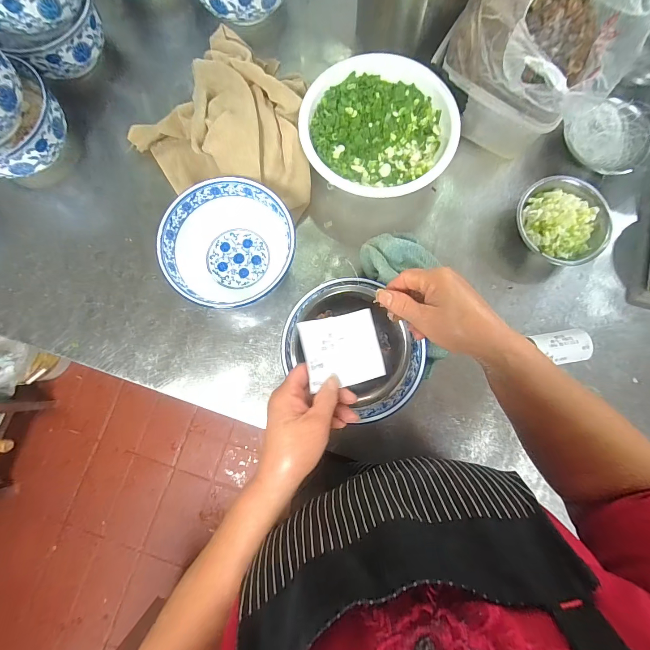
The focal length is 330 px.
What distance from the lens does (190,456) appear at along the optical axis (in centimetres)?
120.2

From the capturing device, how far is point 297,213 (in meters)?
0.49

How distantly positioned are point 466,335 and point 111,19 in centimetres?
79.6

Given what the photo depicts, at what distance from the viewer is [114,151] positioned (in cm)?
53.3

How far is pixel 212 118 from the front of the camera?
45.1cm

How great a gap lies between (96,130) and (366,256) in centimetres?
49.5

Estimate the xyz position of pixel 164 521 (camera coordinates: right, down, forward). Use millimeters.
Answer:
(-584, 714, 1188)

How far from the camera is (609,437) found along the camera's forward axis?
0.26m

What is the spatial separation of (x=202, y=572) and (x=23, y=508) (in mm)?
1350

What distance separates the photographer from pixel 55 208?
0.53m

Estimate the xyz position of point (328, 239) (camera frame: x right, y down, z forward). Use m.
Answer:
(0.005, -0.130, 0.496)

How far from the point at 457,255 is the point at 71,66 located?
653 millimetres

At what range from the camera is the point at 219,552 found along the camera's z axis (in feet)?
0.88

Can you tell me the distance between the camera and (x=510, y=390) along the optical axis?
0.958 ft

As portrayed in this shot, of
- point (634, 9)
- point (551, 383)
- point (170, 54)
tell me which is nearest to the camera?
point (551, 383)

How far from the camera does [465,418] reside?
1.511ft

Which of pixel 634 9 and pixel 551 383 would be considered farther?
pixel 634 9

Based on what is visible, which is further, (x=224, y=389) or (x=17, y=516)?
(x=17, y=516)

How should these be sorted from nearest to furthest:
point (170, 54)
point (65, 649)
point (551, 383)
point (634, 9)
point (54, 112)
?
point (551, 383)
point (634, 9)
point (54, 112)
point (170, 54)
point (65, 649)

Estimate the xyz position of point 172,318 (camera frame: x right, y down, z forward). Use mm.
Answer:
(-224, -10, 481)

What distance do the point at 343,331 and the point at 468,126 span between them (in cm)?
40.9

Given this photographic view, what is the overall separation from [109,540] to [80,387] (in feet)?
1.79

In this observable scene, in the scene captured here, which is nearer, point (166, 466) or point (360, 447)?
point (360, 447)
